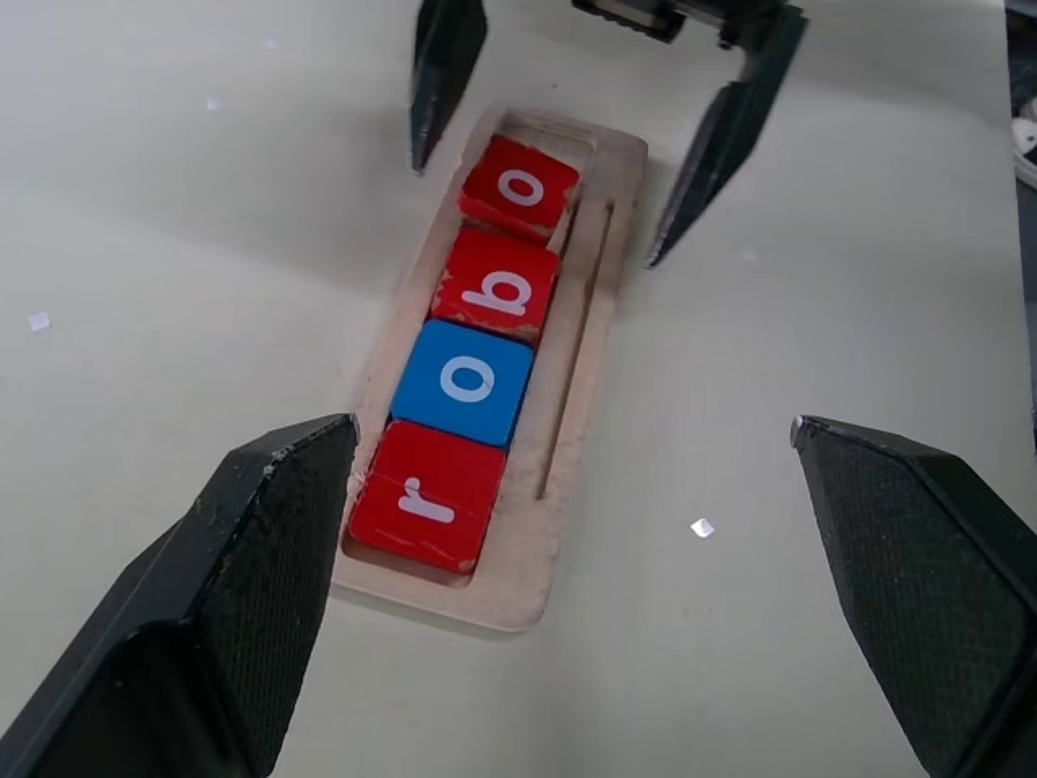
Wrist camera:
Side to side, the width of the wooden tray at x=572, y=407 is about 6.0 cm.
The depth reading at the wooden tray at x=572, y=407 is 17.4 cm.
